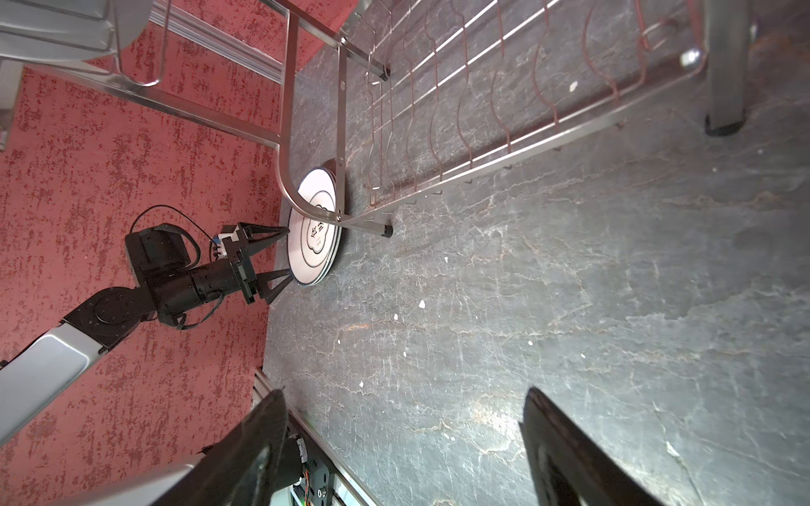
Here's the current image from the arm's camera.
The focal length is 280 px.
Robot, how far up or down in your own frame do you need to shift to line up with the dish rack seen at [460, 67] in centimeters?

11.5 up

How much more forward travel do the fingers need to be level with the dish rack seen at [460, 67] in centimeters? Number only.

31.7

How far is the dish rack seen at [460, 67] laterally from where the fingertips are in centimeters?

6.6 to the right

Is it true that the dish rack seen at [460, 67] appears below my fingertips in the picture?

no

